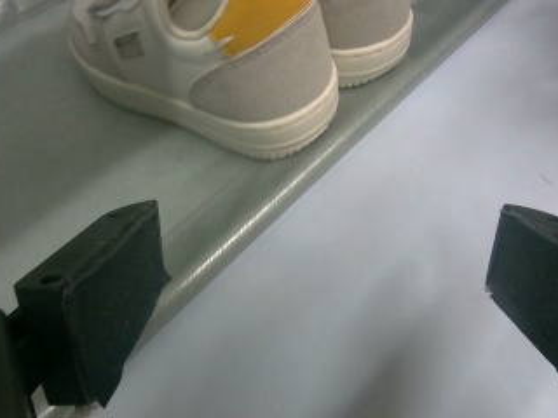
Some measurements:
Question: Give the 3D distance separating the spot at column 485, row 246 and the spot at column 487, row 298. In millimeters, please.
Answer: approx. 21 mm

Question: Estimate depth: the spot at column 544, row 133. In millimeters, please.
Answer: approx. 164 mm

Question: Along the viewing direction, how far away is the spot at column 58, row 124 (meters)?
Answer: approx. 0.201 m

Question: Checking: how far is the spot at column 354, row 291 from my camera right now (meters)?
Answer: approx. 0.135 m

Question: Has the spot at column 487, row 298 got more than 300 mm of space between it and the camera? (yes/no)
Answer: no

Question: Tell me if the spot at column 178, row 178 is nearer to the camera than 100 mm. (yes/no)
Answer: no

